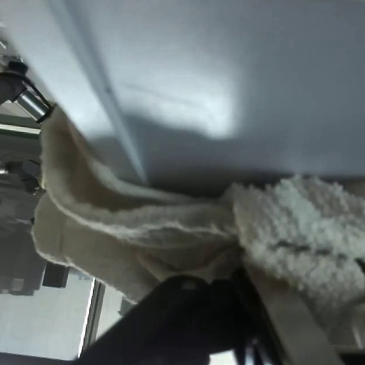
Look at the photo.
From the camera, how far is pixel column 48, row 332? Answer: ~327.1 cm
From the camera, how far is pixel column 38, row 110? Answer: ~160.8 cm
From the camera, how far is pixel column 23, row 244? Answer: ~347.6 cm
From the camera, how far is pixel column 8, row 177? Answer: ~223.2 cm
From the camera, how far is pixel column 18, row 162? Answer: ~215.7 cm
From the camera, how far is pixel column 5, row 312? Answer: ~333.4 cm
